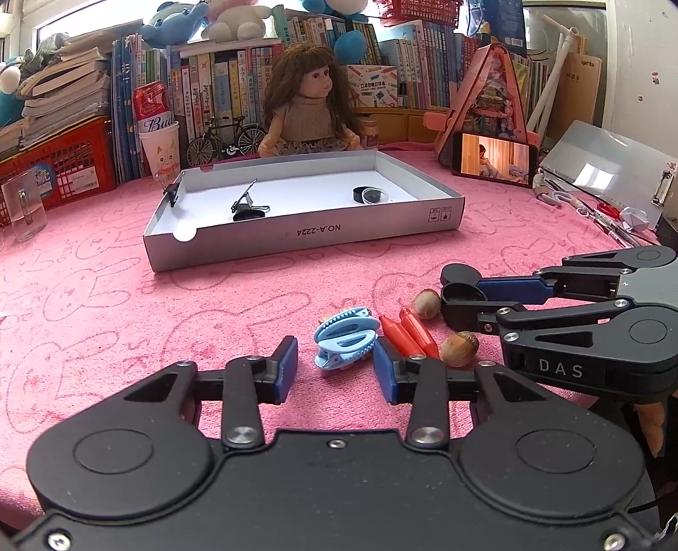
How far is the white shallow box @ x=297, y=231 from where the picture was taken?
around 264 mm
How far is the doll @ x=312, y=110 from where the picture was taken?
around 521 mm
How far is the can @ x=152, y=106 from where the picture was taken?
around 419 mm
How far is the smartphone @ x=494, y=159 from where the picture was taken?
around 482 mm
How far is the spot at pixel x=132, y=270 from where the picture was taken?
around 249 mm
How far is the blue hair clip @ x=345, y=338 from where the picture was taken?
around 170 mm
